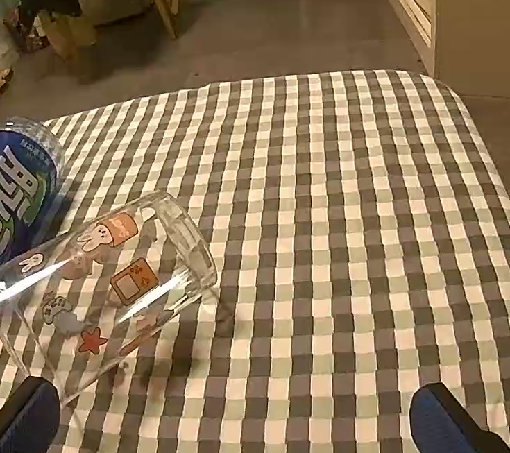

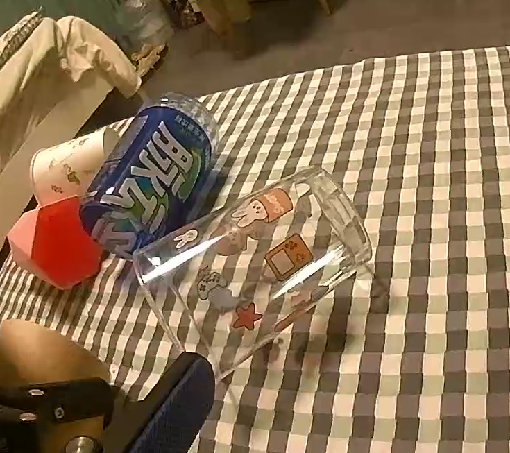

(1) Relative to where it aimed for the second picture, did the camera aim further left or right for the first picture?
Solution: right
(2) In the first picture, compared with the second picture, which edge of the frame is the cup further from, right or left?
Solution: right
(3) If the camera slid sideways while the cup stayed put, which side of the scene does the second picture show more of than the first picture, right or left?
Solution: left
